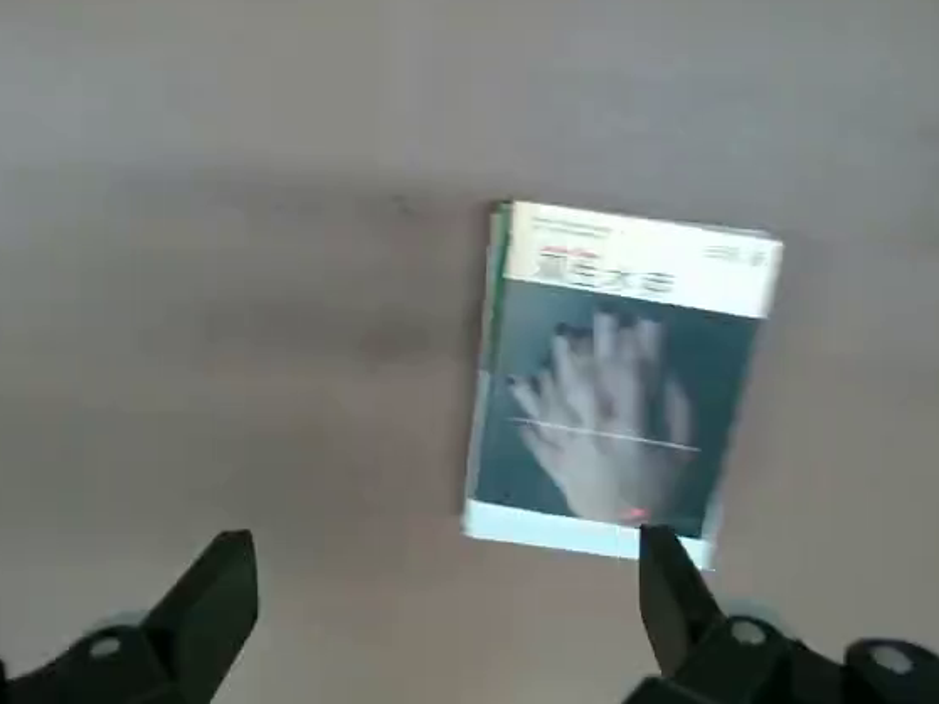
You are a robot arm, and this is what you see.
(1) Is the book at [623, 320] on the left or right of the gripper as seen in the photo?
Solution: right
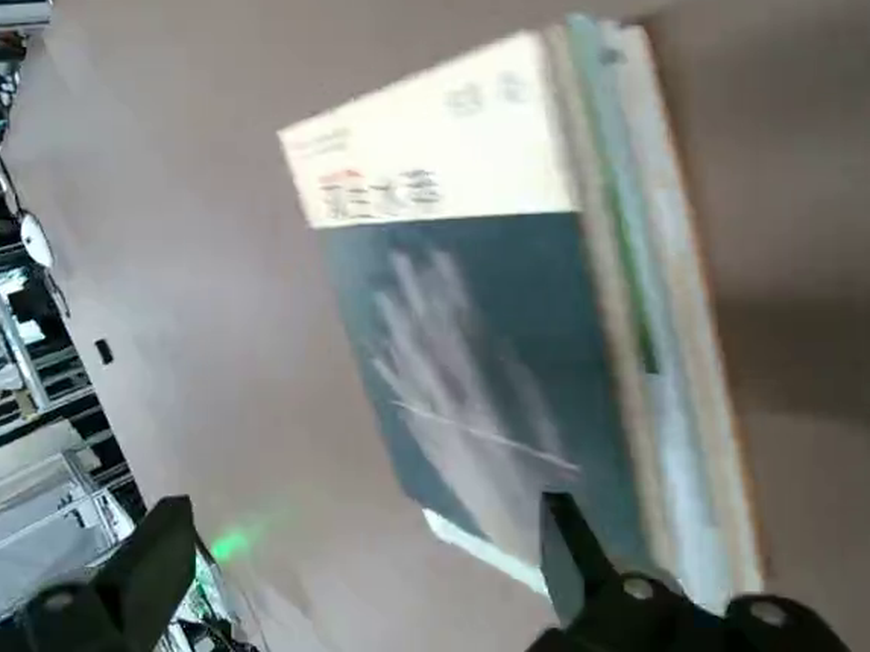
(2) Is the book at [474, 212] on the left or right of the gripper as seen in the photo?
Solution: right
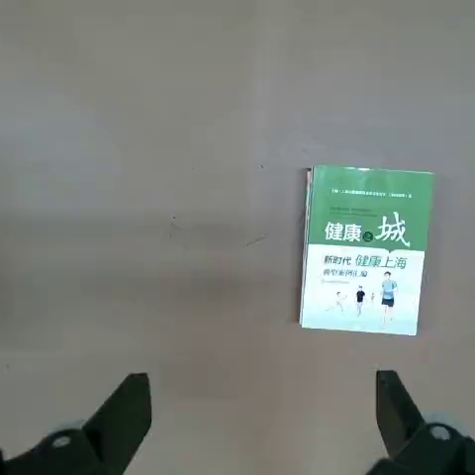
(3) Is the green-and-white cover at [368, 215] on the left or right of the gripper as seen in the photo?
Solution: right
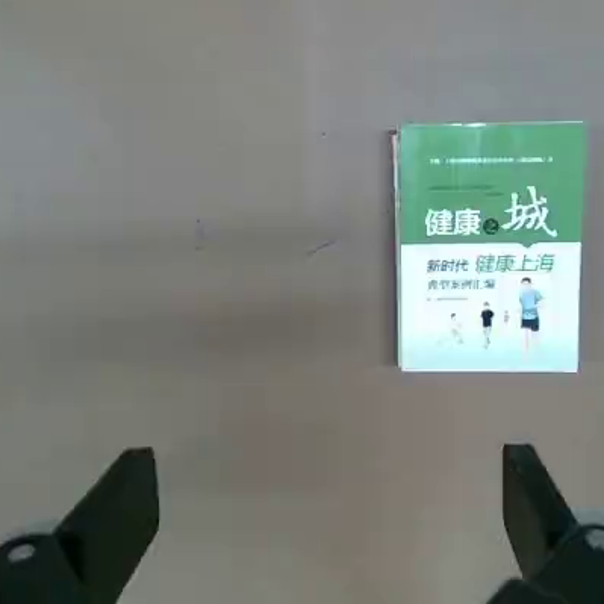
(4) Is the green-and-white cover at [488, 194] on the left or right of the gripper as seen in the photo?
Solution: right
